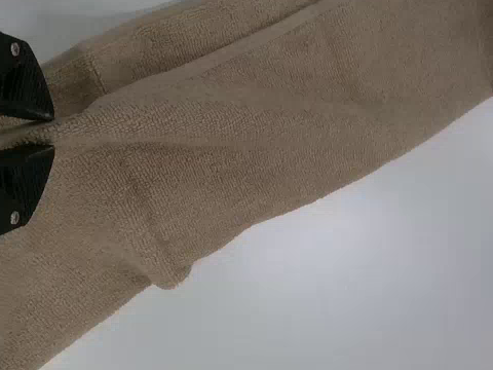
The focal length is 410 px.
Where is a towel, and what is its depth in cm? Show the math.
Location: (250, 98)
Edge pixels: (124, 24), (236, 235)
Apparent span = √((236 - 124)² + (235 - 24)²) = 239 px
True span ≈ 16.2 cm
Distance = focal length × true span / apparent span = 410 × 16.2 / 239 = 27.8 cm
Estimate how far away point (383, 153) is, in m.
0.32
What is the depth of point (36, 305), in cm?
24.6
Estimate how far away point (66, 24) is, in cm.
23.5
